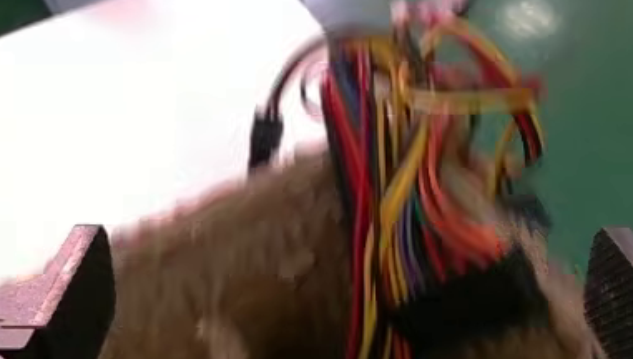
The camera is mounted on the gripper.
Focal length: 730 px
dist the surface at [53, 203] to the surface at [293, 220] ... 47 centimeters
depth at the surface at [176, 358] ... 30 centimeters
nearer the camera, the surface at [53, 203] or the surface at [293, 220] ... the surface at [293, 220]
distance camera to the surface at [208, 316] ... 29 centimeters
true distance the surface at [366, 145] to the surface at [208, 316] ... 9 centimeters
